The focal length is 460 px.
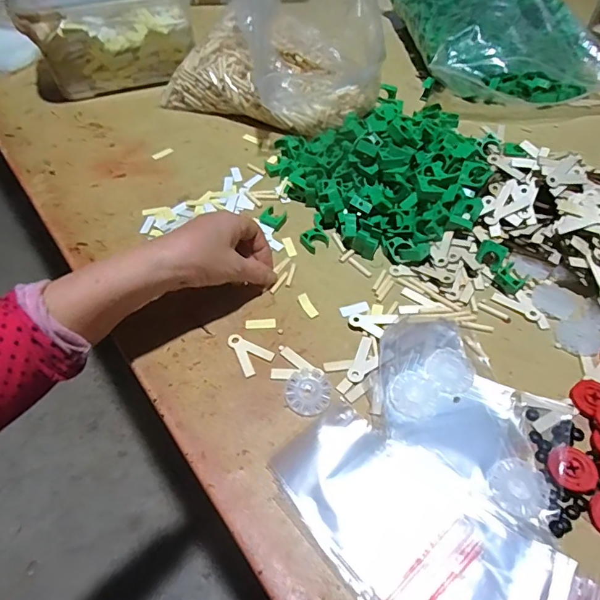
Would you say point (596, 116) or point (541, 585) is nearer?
point (541, 585)

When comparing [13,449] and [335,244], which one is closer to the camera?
[335,244]

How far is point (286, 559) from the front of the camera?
1.010ft

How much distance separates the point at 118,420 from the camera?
1087mm

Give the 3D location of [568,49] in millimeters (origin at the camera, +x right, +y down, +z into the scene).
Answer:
(368, -344, 628)

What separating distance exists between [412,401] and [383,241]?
0.580ft

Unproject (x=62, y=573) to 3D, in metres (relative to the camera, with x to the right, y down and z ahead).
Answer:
(-0.472, 0.543, 0.911)

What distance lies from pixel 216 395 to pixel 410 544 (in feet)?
0.602

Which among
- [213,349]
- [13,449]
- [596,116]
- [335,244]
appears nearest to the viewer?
[213,349]

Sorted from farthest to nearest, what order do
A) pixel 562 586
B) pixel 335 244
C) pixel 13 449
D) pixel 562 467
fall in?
1. pixel 13 449
2. pixel 335 244
3. pixel 562 467
4. pixel 562 586

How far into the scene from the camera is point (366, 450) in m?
0.350

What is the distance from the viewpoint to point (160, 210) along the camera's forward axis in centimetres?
52.0

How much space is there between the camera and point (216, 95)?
23.91 inches

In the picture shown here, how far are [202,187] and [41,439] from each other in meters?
0.823

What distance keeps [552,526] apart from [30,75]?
846 mm

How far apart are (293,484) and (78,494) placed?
86.1 centimetres

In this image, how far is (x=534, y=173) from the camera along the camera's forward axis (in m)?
0.470

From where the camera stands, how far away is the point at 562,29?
2.099ft

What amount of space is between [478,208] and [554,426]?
22.7cm

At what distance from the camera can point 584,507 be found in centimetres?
32.8

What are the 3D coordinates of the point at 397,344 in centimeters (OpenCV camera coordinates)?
(8.6, 3.9, 40.3)

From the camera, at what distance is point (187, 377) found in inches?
15.48

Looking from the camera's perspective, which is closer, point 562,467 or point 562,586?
point 562,586
